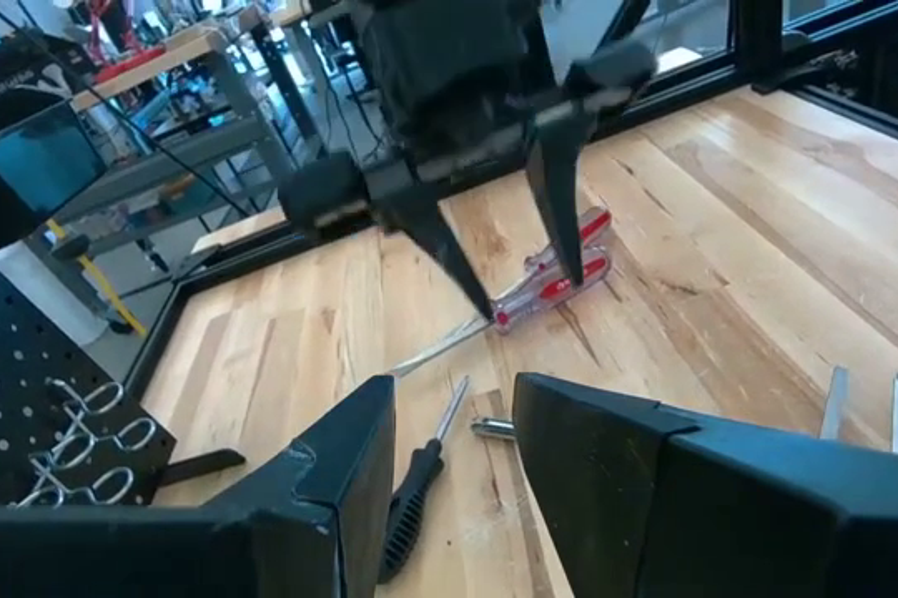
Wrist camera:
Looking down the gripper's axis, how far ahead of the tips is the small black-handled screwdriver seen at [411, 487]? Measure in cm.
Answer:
17.3
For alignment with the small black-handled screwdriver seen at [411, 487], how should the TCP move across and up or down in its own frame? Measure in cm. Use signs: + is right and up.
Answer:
(-1.3, -16.1)
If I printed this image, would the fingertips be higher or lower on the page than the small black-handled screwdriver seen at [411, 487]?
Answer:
higher
